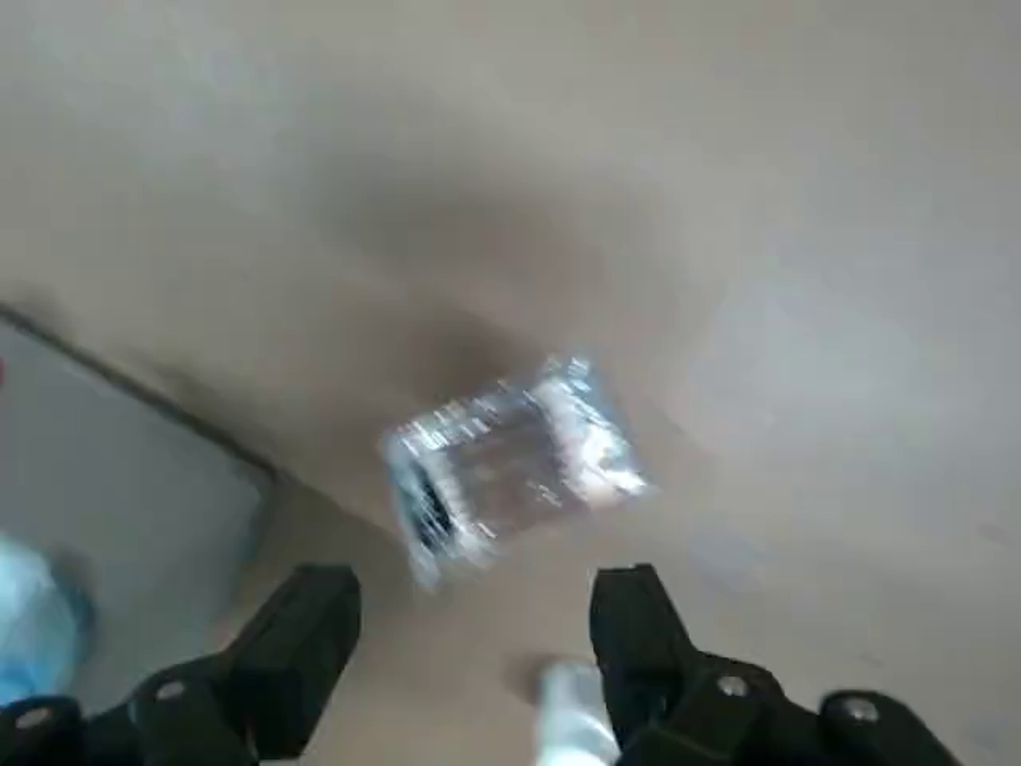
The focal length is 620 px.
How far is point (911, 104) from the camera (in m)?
0.239
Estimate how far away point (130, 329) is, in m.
0.297
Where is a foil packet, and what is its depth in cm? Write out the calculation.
Location: (519, 455)
Edge pixels: (397, 514), (613, 417)
Size in the image = √((613 - 397)² + (514 - 417)²) = 237 px
Actual size ≈ 11.4 cm
Depth = focal length × actual size / size in the image = 620 × 11.4 / 237 = 29.8 cm
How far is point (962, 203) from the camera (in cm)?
24.4
